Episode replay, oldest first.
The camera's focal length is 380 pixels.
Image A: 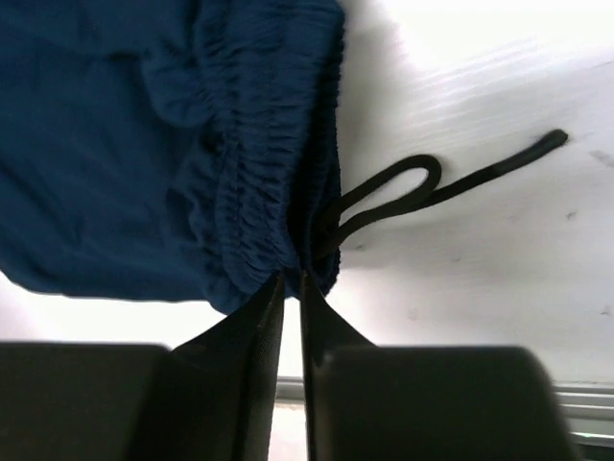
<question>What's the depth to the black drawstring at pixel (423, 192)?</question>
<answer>0.176 m.</answer>
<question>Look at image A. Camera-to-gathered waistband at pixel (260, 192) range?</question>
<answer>0.162 m.</answer>
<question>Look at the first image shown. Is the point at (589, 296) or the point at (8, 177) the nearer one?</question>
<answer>The point at (589, 296).</answer>
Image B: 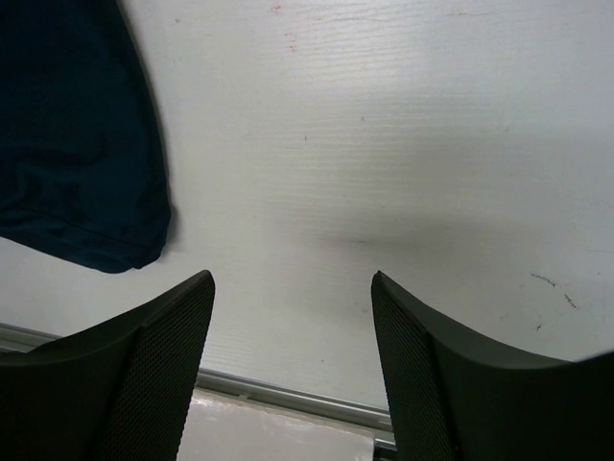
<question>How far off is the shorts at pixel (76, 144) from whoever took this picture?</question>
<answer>0.261 m.</answer>
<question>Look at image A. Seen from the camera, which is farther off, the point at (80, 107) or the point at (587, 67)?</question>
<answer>The point at (80, 107).</answer>
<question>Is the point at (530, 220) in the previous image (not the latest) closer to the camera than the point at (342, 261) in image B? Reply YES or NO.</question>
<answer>YES.</answer>
